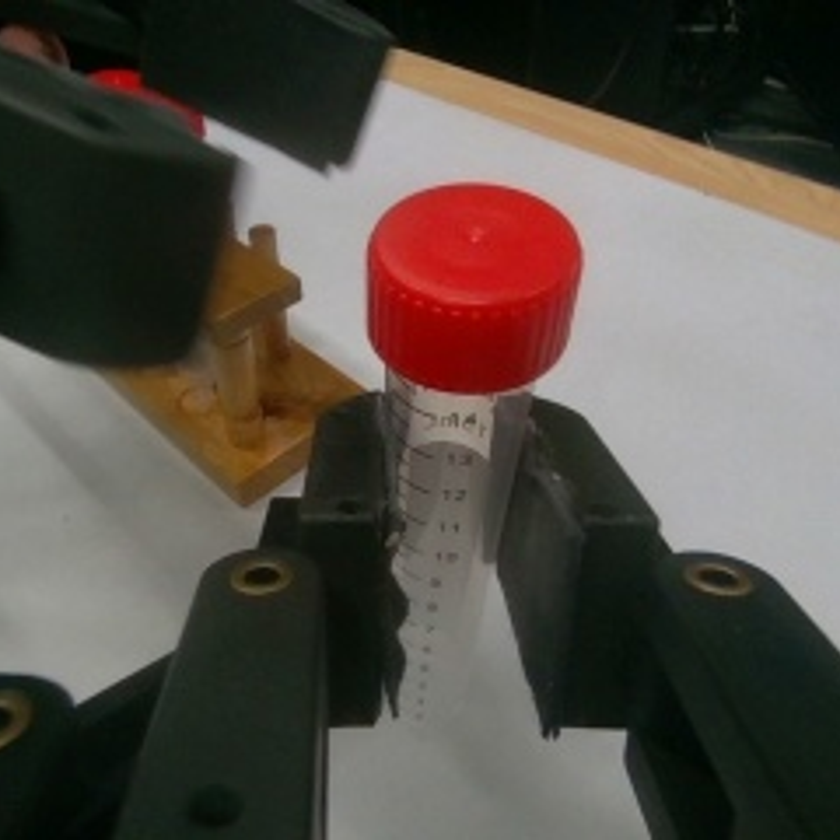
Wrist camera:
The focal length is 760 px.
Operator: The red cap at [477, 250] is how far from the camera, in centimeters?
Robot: 5.9
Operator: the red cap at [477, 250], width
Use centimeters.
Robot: 1.6
